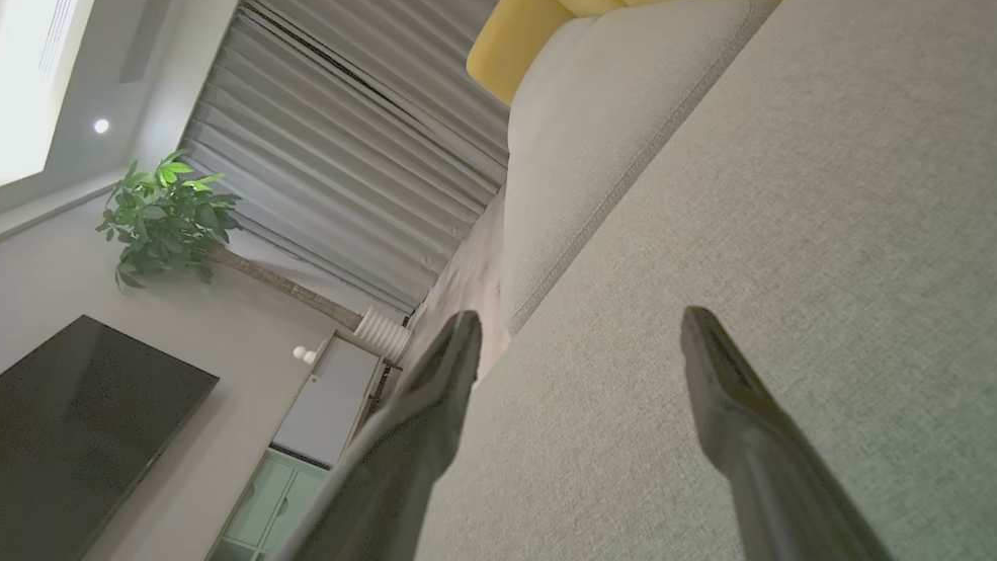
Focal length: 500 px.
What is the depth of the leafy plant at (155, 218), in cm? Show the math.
True size ≈ 72.9 cm
Edges: (102, 223), (233, 213)
Apparent size = √((233 - 102)² + (223 - 213)²) = 131 px
Distance = focal length · true size / apparent size = 500 · 72.9 / 131 = 278.2 cm
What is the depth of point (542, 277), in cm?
67.4
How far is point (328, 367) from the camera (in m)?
2.83
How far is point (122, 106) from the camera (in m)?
3.12
